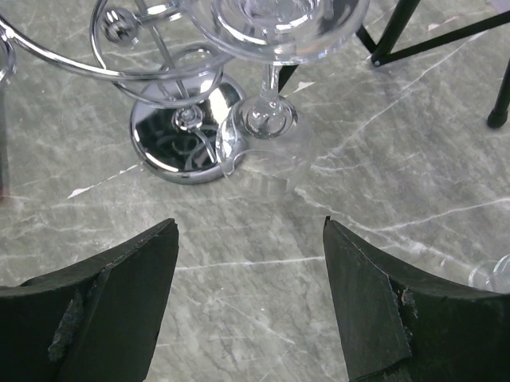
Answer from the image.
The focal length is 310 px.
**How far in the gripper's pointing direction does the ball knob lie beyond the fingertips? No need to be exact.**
approx. 15 cm

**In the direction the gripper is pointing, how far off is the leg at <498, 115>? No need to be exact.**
approx. 22 cm

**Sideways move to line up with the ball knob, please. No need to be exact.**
left: 10 cm

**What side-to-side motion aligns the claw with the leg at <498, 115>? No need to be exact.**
right: 28 cm

